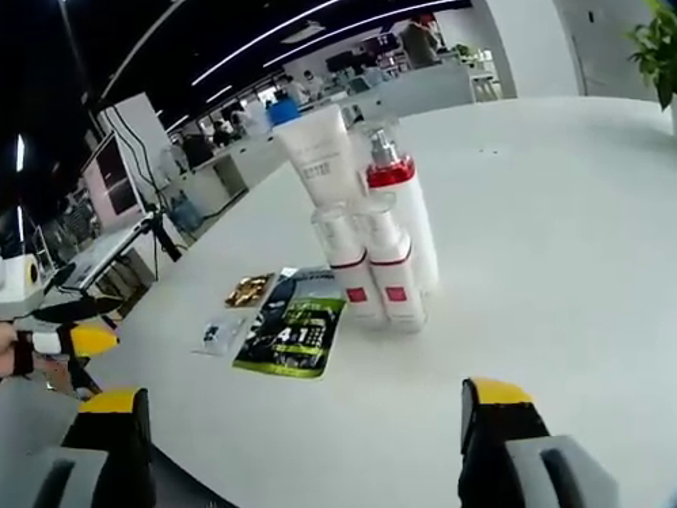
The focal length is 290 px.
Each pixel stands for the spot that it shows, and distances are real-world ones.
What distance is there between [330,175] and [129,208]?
0.619 meters

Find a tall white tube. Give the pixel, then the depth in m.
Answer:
(316, 160), 0.224 m

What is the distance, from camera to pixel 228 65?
3973 millimetres

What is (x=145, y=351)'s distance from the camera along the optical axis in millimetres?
352

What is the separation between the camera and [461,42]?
11.888ft

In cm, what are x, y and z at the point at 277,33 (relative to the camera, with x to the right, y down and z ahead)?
(-86.9, -364.2, 358.8)

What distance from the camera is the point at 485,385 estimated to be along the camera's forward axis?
9.2cm

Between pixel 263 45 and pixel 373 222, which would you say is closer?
pixel 373 222

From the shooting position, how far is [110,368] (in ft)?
1.123

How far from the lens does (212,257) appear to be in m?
0.547

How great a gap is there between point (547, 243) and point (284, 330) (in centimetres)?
30.1

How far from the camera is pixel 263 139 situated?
261.2 cm

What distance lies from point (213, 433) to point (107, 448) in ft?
0.666

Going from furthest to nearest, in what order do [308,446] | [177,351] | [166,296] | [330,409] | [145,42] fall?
[145,42], [166,296], [177,351], [330,409], [308,446]

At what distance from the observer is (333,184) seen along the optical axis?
0.759ft

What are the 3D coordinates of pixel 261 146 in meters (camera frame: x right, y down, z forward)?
(-0.758, -1.099, 2.670)

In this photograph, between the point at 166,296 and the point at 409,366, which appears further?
the point at 166,296

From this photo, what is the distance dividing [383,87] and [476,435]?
1.375 m

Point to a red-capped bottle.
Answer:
(399, 209)
